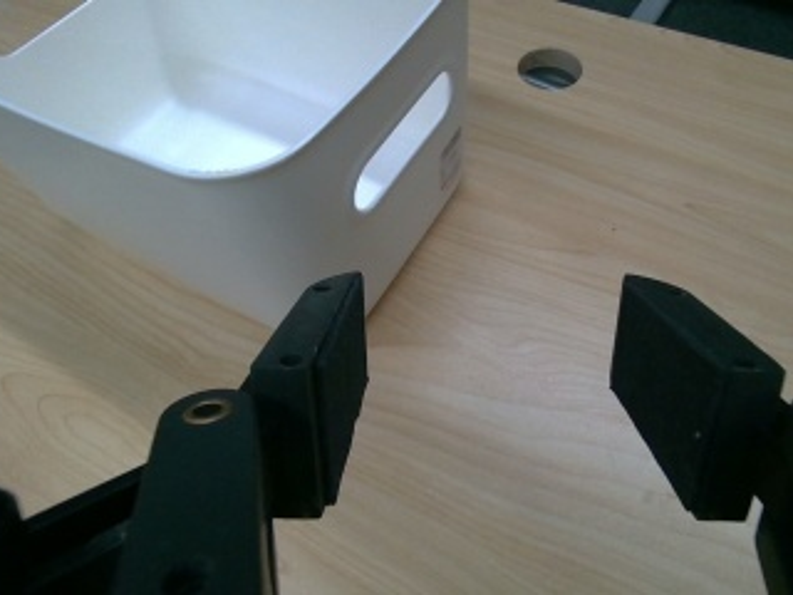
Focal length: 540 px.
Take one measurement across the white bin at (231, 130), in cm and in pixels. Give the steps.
Real size ≈ 23.2 cm
Edges: (6, 162), (459, 162)
Apparent size = 459 - 6 = 453 px
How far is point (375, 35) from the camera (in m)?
0.327
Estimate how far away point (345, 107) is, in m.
0.188
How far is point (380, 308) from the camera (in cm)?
31.6
